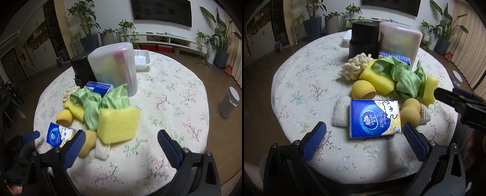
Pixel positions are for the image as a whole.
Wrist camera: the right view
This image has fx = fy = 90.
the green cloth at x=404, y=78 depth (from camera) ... 6.2 inches
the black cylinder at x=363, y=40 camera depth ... 7.5 inches
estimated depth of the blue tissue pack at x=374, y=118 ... 4.8 inches
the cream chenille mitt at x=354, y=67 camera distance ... 6.5 inches
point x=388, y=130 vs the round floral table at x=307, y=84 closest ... Point x=388, y=130
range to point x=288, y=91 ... 6.8 inches
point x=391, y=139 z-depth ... 5.2 inches
